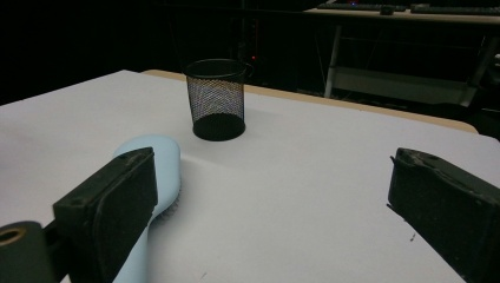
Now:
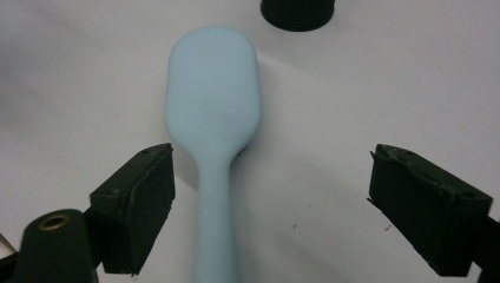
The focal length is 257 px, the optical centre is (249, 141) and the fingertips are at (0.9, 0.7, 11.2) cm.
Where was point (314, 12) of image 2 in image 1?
[228, 127]
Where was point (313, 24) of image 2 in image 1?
[230, 135]
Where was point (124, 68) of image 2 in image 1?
[73, 168]
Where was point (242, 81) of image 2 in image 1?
[165, 164]
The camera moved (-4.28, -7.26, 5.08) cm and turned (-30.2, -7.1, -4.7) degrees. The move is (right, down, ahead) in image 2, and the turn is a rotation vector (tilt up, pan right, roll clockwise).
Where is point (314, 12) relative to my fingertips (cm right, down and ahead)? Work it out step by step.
Match in image 1: (228, 127)
Lens distortion: small
Corrected for the turn = (228, 127) rotated by (30.2, 7.1, 4.7) degrees = (268, -28)
Disparity in x = 268 - 314 = -46 px
Pixels from centre = 268 - 249 = 19 px
Depth = (focal length * move right - pixels from centre * move ahead) / disparity = (257 * (-4.28) - 19 * 5.08) / (-46) = (-1099.96 - 96.52) / (-46) = -1196.48 / (-46) = 26.0 cm
Right of the camera = (x - centre x) * depth / focal length = (314 - 249) * 26.0 / 257 = 6.6 cm
Down from the camera = (y - centre y) * depth / focal length = (12 - 141) * 26.0 / 257 = -13.1 cm
Offset = (right, down, depth) - fingertips = (6.6, -13.1, 26.0) - (0.9, 0.7, 11.2) = (5.7, -13.8, 14.8) cm
If I closed now, would that point be between the fingertips? no
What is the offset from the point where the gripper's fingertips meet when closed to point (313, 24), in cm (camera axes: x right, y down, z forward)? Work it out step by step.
Match in image 1: (230, 135)
Lens distortion: small
Corrected for the turn = (230, 135) rotated by (30.2, 7.1, 4.7) degrees = (269, -17)
Disparity in x = 269 - 313 = -44 px
Pixels from centre = 269 - 249 = 20 px
Depth = (focal length * move right - pixels from centre * move ahead) / disparity = (257 * (-4.28) - 20 * 5.08) / (-44) = (-1099.96 - 101.6) / (-44) = -1201.56 / (-44) = 27.3 cm
Right of the camera = (x - centre x) * depth / focal length = (313 - 249) * 27.3 / 257 = 6.8 cm
Down from the camera = (y - centre y) * depth / focal length = (24 - 141) * 27.3 / 257 = -12.4 cm
Offset = (right, down, depth) - fingertips = (6.8, -12.4, 27.3) - (0.9, 0.7, 11.2) = (5.9, -13.1, 16.1) cm
If I closed now, would that point be between the fingertips? no
